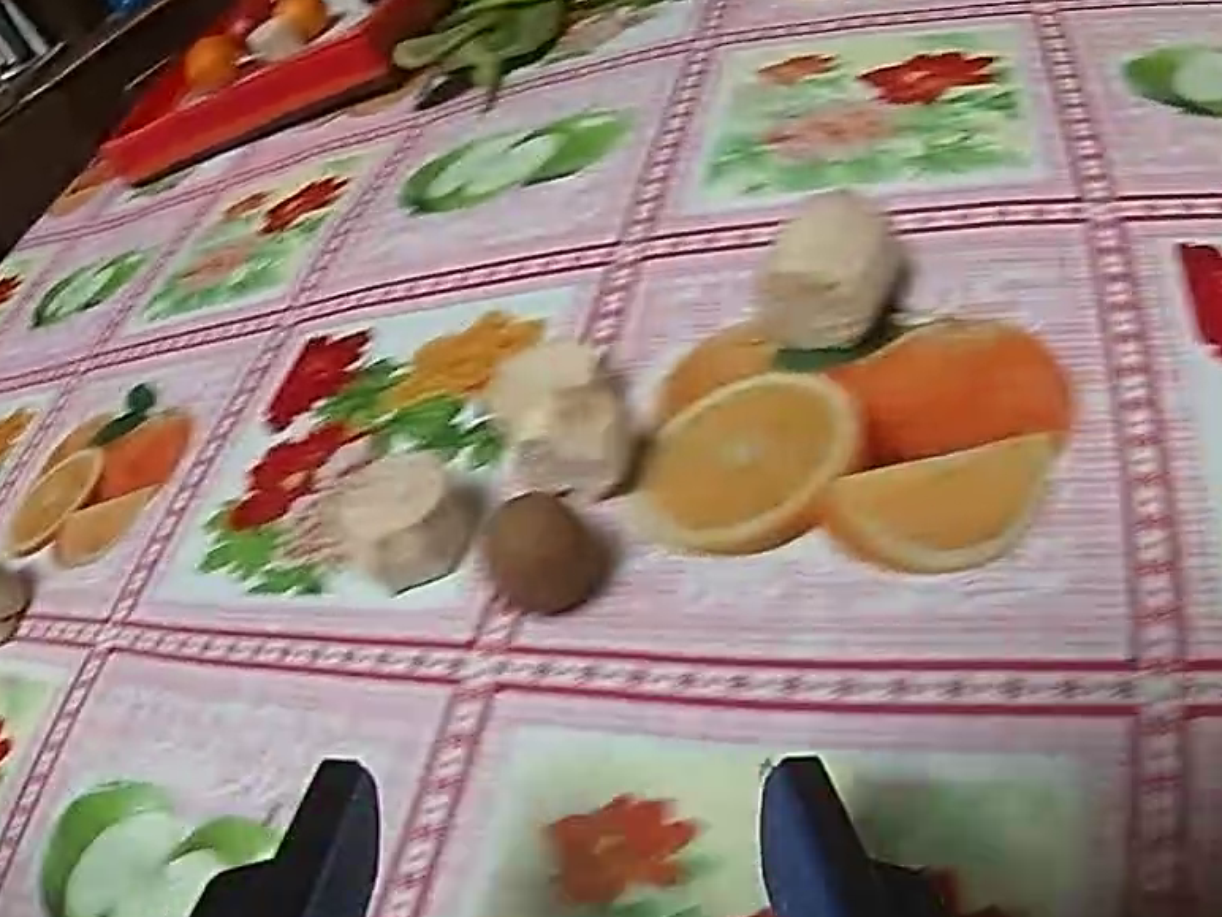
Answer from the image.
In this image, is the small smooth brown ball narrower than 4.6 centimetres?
yes
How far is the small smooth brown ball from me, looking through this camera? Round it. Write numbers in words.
seventeen centimetres
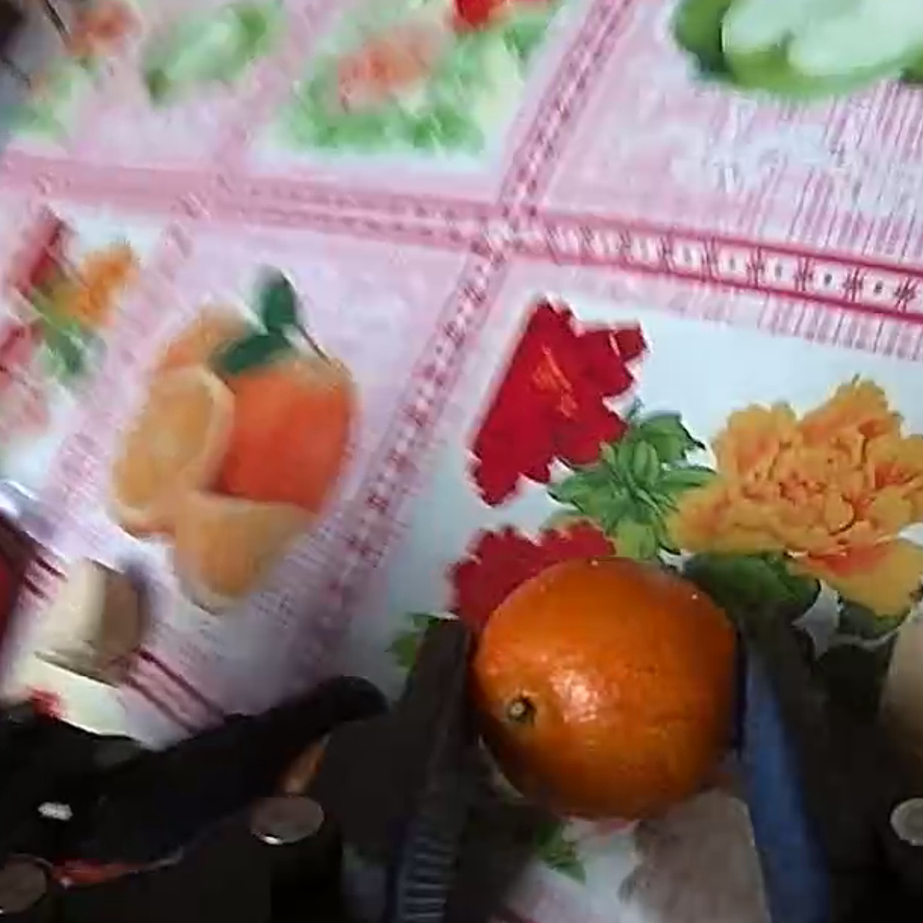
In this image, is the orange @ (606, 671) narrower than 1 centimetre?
no
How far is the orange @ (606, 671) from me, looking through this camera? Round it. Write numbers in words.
eleven centimetres
